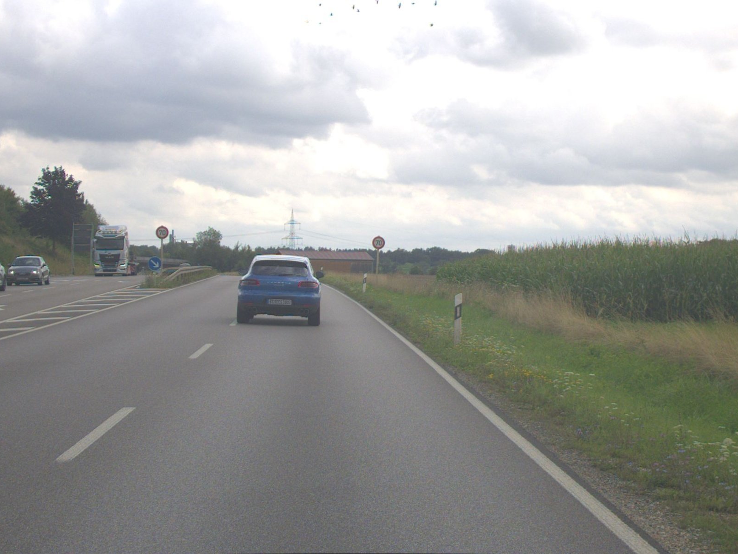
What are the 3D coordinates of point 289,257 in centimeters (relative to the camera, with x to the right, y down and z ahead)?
(-178, -43, 3550)

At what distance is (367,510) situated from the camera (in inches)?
381

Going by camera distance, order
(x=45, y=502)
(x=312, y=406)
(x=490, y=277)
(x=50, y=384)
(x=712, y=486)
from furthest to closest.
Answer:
1. (x=490, y=277)
2. (x=50, y=384)
3. (x=312, y=406)
4. (x=712, y=486)
5. (x=45, y=502)

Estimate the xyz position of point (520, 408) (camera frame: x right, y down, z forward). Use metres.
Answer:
(1.62, 1.40, 17.02)

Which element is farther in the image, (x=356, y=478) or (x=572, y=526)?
(x=356, y=478)

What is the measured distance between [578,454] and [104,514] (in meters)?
4.92

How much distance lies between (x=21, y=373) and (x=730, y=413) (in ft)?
29.2

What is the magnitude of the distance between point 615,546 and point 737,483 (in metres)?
3.14

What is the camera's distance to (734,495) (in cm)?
1054

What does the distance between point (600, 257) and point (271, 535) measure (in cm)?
4391

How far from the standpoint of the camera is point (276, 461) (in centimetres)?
1187

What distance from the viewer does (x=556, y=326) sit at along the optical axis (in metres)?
35.3

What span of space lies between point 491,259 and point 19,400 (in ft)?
155

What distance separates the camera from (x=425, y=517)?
950cm

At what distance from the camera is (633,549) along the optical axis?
27.7 ft

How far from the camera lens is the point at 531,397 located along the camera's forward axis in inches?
703

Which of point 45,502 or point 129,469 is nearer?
point 45,502

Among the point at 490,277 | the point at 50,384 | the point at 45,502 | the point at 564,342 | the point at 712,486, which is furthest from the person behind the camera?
the point at 490,277

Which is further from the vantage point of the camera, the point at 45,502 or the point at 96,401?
the point at 96,401

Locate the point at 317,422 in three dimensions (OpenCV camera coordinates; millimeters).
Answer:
(-486, 1355, 14787)

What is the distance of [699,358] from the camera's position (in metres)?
22.4

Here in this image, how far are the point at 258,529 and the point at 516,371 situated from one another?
519 inches

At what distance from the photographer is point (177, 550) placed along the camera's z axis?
324 inches
